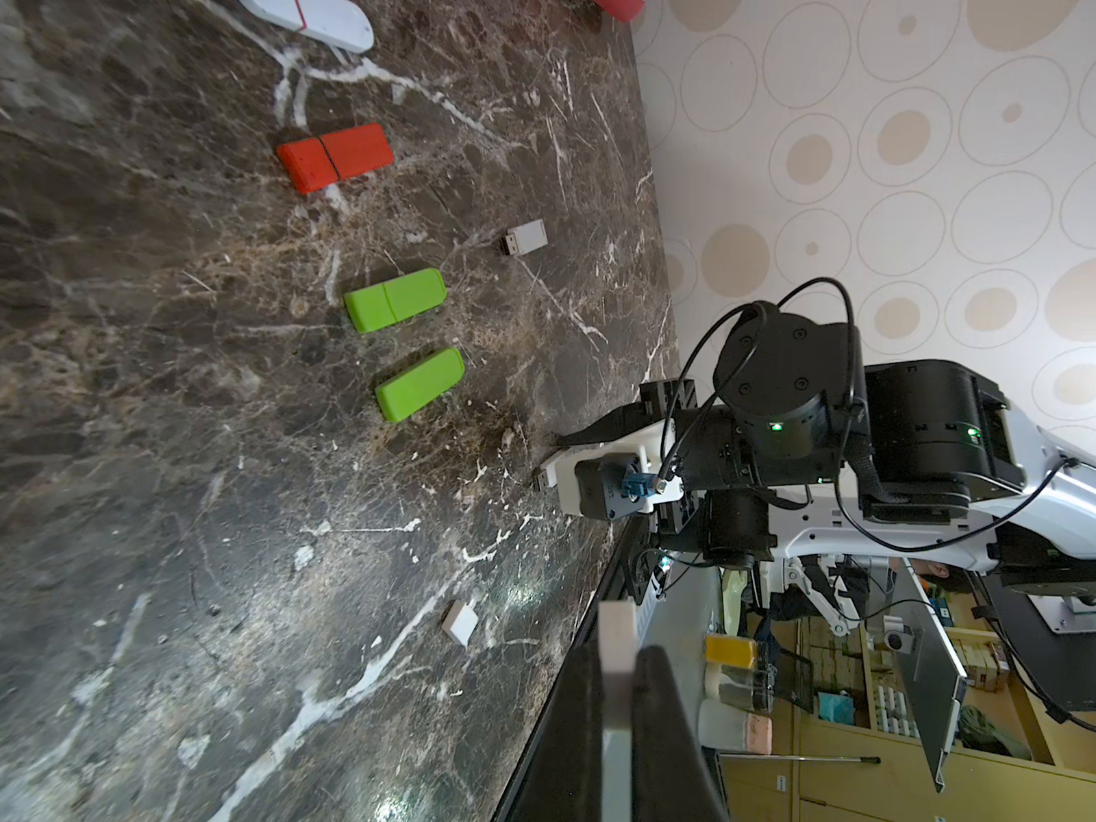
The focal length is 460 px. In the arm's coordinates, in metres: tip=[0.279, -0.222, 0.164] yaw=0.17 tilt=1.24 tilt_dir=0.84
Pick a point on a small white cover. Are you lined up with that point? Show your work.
Small white cover: pixel (618, 631)
Where the gripper would land if it went straight down: (199, 600)
Gap right in the image: about -0.002 m
Gap up in the image: about 0.008 m (as if seen from straight overhead; perspective puts the point's pixel below the landing spot)
Image right, in the arm's axes = (cos(yaw), sin(yaw)) = (cos(0.17), sin(0.17)) = (0.986, 0.169)
Image up, in the arm's axes = (-sin(yaw), cos(yaw)) = (-0.169, 0.986)
Move = gap right * image right + gap up * image up = -0.002 * (0.986, 0.169) + 0.008 * (-0.169, 0.986) = (-0.003, 0.008) m
New position = tip + move = (0.279, -0.222) + (-0.003, 0.008) = (0.276, -0.214) m
Length of the move = sqrt((-0.003)^2 + 0.008^2) = 0.009 m
Lined up (within 0.02 m)? 0.009 < 0.02, so yes
